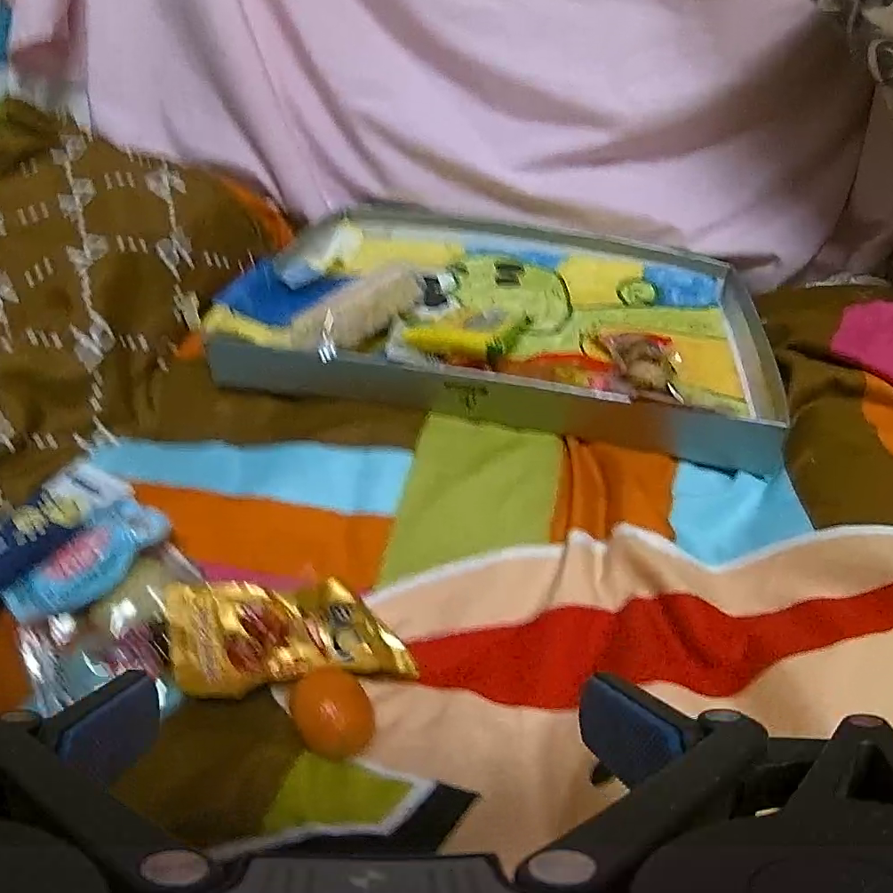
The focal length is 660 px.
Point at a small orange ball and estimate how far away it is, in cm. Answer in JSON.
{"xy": [331, 713], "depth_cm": 24.1}
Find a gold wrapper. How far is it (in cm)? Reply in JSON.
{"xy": [238, 636], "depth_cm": 27.7}
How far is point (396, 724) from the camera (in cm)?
26.0
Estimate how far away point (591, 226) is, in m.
0.48
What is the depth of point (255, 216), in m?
0.52
